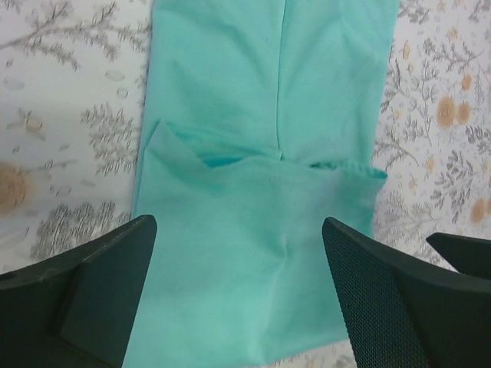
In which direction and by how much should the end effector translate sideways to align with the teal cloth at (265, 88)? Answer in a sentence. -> I need to move sideways to line up with the teal cloth, and the move is 22 millimeters right.
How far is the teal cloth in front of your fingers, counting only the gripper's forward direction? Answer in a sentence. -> The forward distance from the fingertips along the approach axis to the teal cloth is 138 millimeters.
